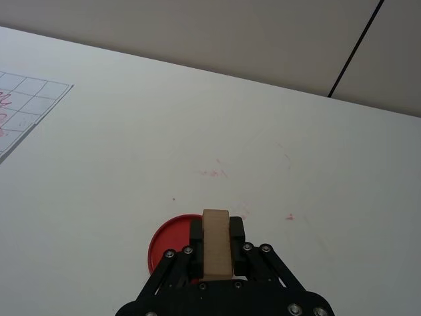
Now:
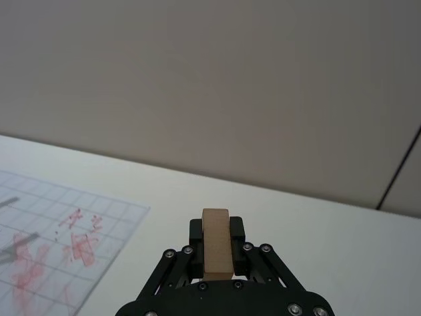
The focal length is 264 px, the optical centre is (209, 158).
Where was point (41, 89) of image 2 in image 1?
out of view
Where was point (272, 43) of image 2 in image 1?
out of view
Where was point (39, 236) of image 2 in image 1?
out of view
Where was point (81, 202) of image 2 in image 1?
out of view
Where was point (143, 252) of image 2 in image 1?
[65, 126]
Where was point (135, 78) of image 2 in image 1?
out of view
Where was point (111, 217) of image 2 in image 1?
[23, 93]
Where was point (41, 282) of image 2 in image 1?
out of view
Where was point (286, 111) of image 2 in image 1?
out of view
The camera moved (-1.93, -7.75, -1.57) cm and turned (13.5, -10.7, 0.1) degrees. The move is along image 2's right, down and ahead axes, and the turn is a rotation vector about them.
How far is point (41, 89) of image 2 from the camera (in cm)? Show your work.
Same point in image 1: out of view, so can't triangulate
Depth ~ 45.2 cm
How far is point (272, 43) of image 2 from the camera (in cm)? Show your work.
Same point in image 1: out of view, so can't triangulate
Depth ~ 28.9 cm
